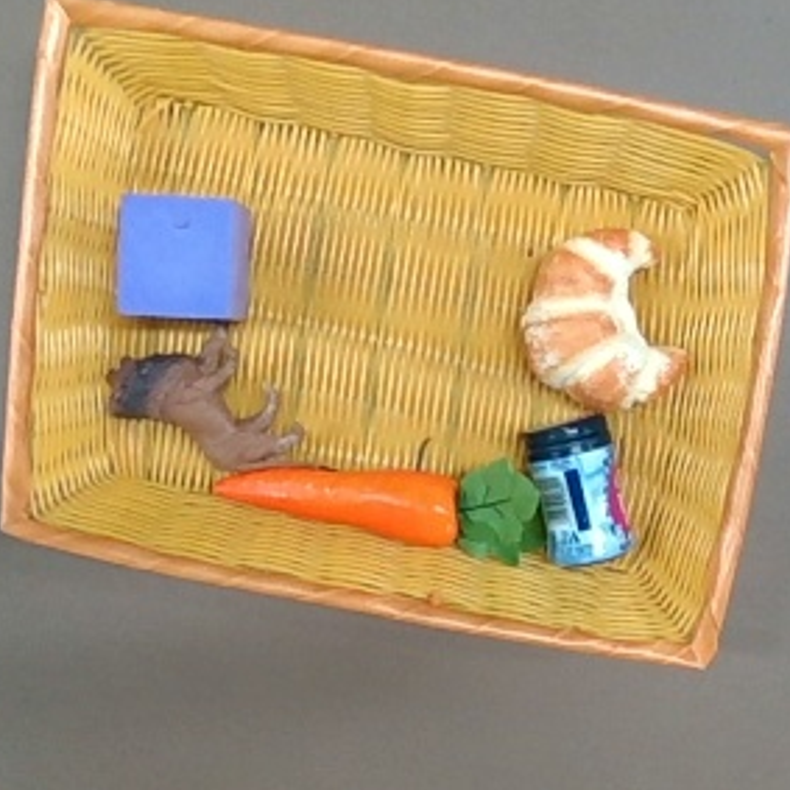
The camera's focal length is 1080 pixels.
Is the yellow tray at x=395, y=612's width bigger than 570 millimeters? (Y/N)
N

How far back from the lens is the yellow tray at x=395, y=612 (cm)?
58.7 centimeters

